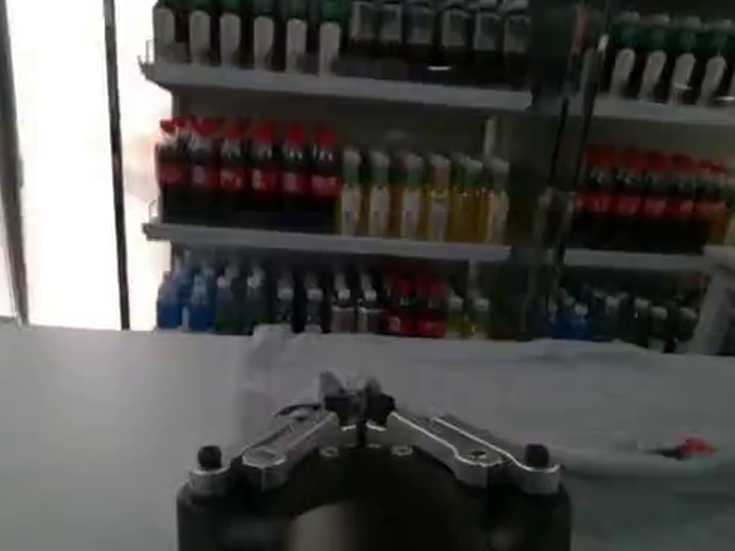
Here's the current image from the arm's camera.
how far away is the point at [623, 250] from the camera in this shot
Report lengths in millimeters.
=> 1295 mm
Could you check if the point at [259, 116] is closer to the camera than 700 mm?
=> No
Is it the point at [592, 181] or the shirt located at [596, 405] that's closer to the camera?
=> The shirt located at [596, 405]
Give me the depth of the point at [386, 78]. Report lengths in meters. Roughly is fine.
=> 1.15 m
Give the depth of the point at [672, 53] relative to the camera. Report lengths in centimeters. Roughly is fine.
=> 122 cm
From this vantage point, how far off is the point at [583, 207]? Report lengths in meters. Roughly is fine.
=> 1.26 m
